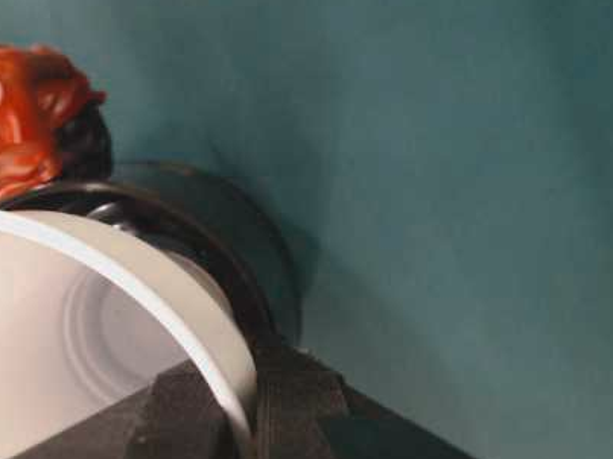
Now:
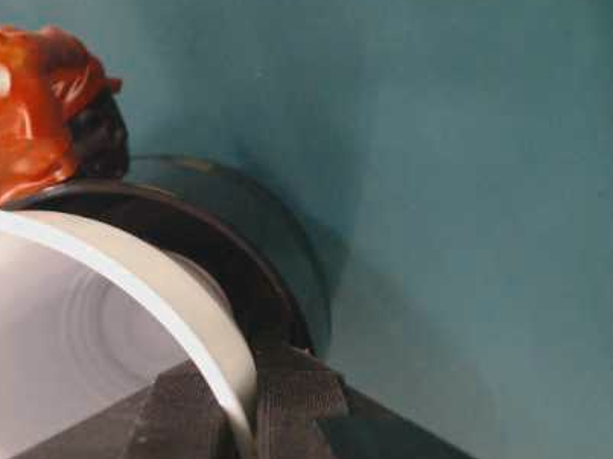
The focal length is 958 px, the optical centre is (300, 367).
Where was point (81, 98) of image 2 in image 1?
[68, 109]
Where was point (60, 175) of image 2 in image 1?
[46, 176]
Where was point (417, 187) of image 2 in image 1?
[384, 189]
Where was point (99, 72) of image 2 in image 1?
[84, 85]
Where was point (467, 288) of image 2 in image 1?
[433, 284]
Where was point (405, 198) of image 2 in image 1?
[373, 200]
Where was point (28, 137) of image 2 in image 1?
[16, 141]
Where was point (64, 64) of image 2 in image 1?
[51, 78]
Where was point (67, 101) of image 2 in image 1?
[55, 112]
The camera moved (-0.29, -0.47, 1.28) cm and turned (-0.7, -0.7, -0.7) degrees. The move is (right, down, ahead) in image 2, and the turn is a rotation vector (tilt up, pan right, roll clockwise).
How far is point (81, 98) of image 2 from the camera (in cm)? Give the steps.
In image 1: (68, 109)
Lens distortion: small
Without the rotation = (68, 109) rotated by (0.7, 0.7, 0.7) degrees = (83, 94)
Disparity in y = 94 - 98 = -4 px, too small to triangulate
Depth by eye: about 16.7 cm
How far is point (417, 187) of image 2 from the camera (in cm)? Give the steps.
In image 1: (384, 189)
Lens distortion: small
Without the rotation = (384, 189) rotated by (0.7, 0.7, 0.7) degrees = (398, 178)
Disparity in x = 398 - 417 = -19 px
Pixels from centre = 398 - 300 = 98 px
Depth = (focal length * move right - pixels from centre * move ahead) / disparity = (958 * (-0.29) - 98 * 1.28) / (-19) = (-277.82 - 125.44) / (-19) = -403.26 / (-19) = 21.2 cm
